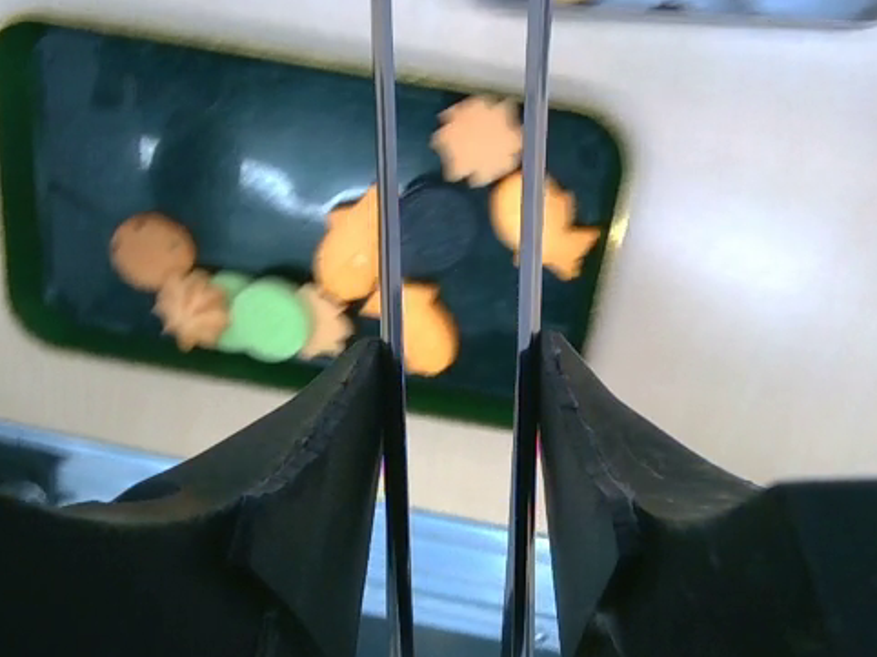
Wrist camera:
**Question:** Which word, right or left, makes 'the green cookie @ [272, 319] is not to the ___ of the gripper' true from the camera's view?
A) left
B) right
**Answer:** B)

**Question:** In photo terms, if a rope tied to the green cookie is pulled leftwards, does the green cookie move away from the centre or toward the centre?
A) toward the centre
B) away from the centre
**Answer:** B)

